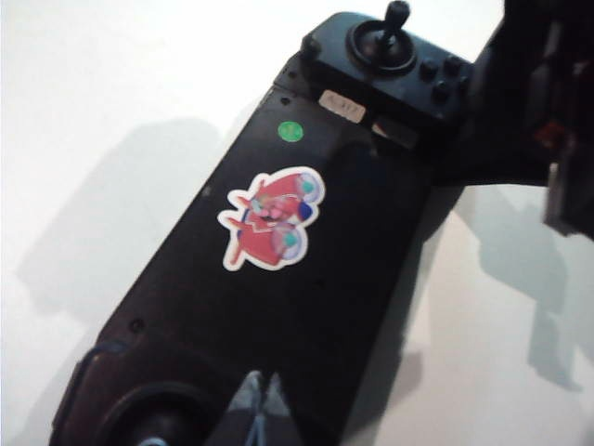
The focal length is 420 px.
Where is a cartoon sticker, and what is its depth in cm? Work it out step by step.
Location: (271, 216)
Endpoints: (223, 226), (319, 214)
Size in pixels = √((319 - 223)² + (226 - 214)²) = 97 px
Physical size ≈ 3.6 cm
Depth = focal length × physical size / size in pixels = 420 × 3.6 / 97 = 15.6 cm
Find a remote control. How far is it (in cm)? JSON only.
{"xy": [306, 307], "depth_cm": 14.4}
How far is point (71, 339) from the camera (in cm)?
14.8
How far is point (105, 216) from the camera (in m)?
0.166
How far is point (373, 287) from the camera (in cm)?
15.2
